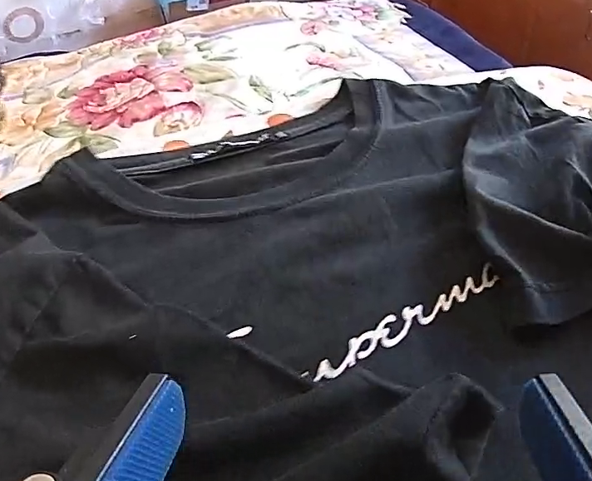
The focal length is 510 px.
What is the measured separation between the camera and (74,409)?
6.65 inches

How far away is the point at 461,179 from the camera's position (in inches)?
10.52

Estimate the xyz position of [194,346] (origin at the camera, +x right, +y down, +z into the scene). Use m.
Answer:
(-0.040, 0.041, 0.197)

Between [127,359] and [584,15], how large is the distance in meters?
1.519

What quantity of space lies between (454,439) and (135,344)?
0.403ft

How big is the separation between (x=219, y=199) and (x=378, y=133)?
108 millimetres

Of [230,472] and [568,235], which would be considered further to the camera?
[568,235]

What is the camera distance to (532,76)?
15.74 inches

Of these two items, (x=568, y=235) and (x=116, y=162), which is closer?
(x=568, y=235)

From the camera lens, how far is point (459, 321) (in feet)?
0.683

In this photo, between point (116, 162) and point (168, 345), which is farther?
point (116, 162)

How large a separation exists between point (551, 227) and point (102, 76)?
3.300ft

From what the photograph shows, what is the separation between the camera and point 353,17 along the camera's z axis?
1234mm

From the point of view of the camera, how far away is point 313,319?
21.0 cm

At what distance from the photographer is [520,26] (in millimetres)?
1450

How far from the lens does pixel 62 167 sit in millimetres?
279

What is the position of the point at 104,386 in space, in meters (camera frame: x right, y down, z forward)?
(-0.073, 0.054, 0.179)

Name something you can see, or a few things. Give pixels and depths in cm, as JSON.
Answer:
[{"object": "black T-shirt", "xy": [363, 276], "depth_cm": 22.7}, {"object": "bed", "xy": [230, 68], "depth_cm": 98.7}]
